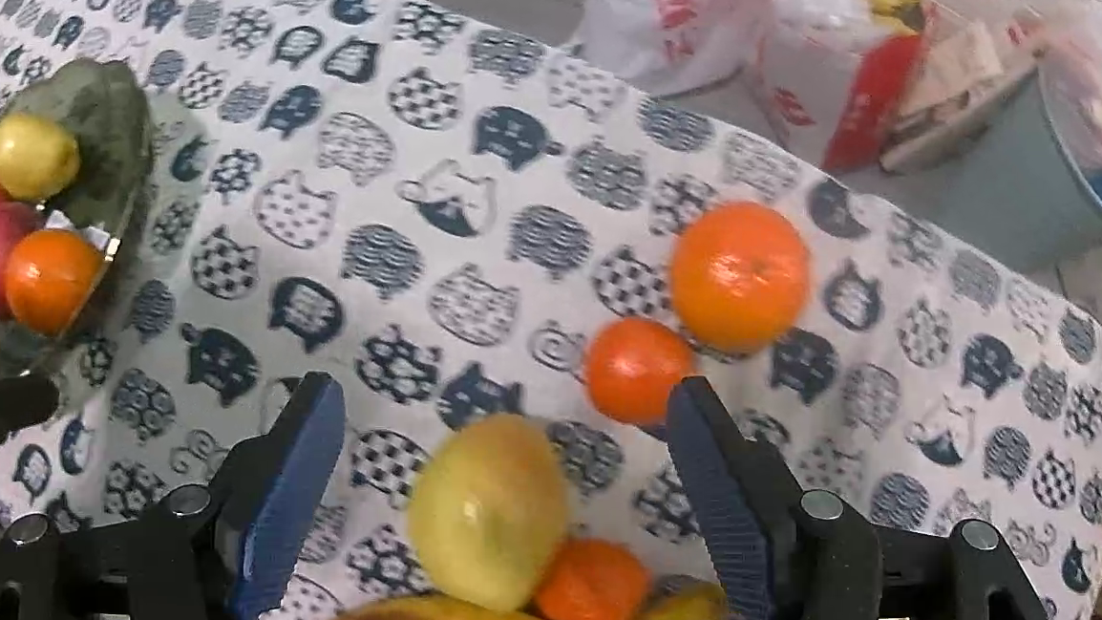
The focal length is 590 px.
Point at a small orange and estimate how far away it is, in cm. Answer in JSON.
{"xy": [638, 367], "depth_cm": 23.4}
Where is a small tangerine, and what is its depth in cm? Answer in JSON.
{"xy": [591, 587], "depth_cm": 20.1}
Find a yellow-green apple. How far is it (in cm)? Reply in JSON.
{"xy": [487, 514], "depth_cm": 19.5}
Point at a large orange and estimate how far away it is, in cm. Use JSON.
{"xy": [738, 273], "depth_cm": 22.9}
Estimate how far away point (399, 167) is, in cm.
30.3
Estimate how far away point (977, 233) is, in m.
0.58
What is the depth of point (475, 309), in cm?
28.2
